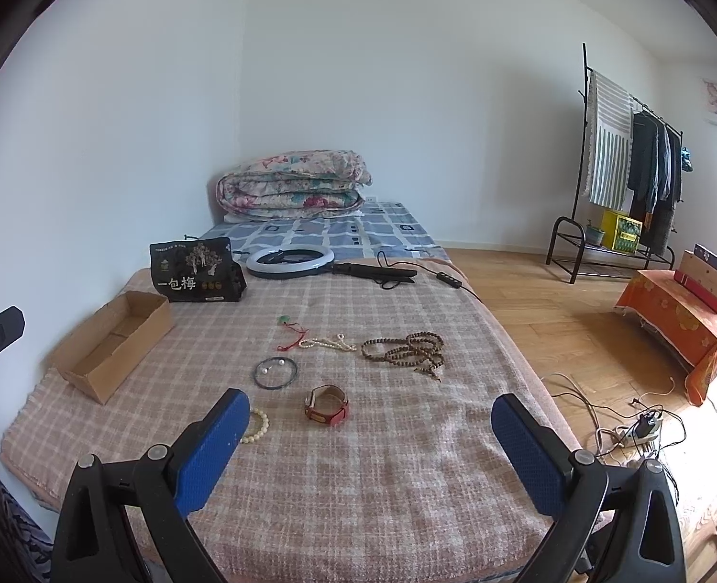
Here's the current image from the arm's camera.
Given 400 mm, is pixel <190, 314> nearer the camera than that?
no

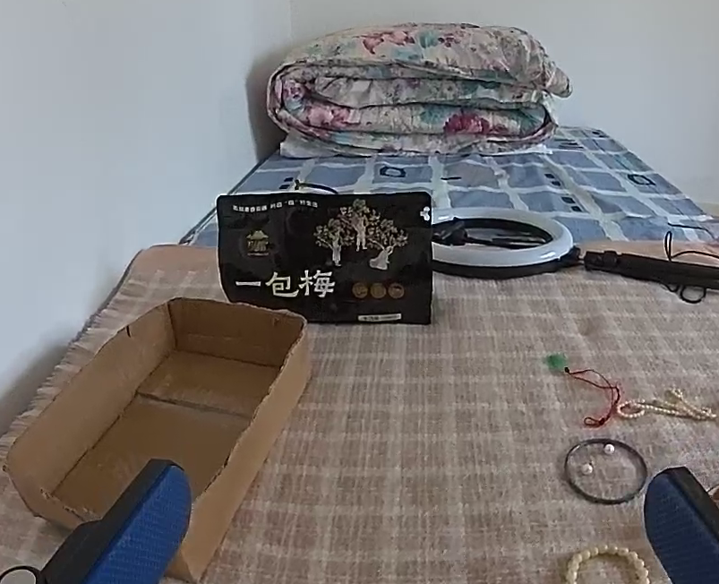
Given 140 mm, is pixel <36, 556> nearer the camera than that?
no

